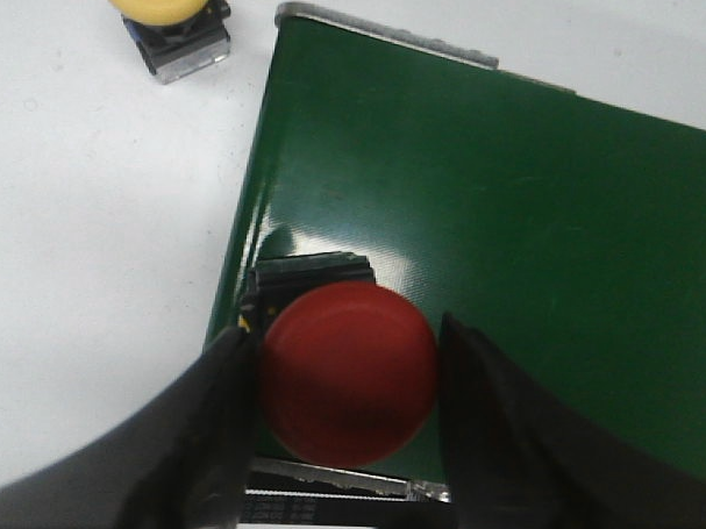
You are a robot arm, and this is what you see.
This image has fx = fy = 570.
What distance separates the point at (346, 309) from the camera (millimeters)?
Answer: The depth is 117 millimeters.
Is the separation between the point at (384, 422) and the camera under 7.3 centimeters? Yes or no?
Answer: no
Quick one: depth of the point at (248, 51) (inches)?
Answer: Maybe 10.2 inches.
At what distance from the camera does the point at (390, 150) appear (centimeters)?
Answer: The point at (390, 150) sits about 20.1 centimeters away.
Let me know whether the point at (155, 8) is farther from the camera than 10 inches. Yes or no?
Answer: no
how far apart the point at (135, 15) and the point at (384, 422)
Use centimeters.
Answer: About 15.2 centimeters, straight-line.
